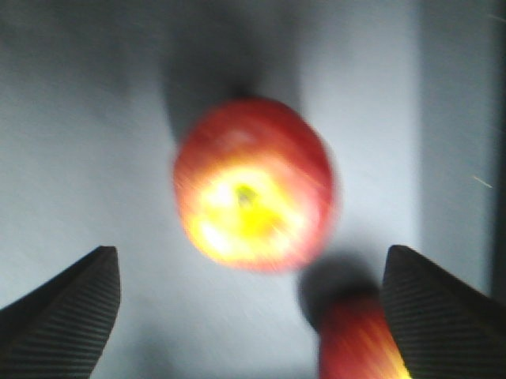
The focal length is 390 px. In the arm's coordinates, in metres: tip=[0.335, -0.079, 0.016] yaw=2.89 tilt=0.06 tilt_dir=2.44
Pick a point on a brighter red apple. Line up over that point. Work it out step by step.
Brighter red apple: at (254, 183)
Spot straight below the gripper: (247, 222)
Offset right in the picture: about 0.003 m
Offset up in the picture: about 0.016 m
Picture right, in the arm's axes = (cos(yaw), sin(yaw)) = (cos(2.89), sin(2.89)) = (-0.969, 0.249)
Picture up, in the arm's axes = (-sin(yaw), cos(yaw)) = (-0.249, -0.969)
Move = offset right * picture right + offset up * picture up = 0.003 * (-0.969, 0.249) + 0.016 * (-0.249, -0.969) = (-0.007, -0.015) m
Goal = tip + move = (0.335, -0.079) + (-0.007, -0.015) = (0.328, -0.094) m
Distance to move = sqrt((-0.007)^2 + (-0.015)^2) = 0.017 m
Lined up already (within 0.02 m)? 0.017 < 0.02, so yes
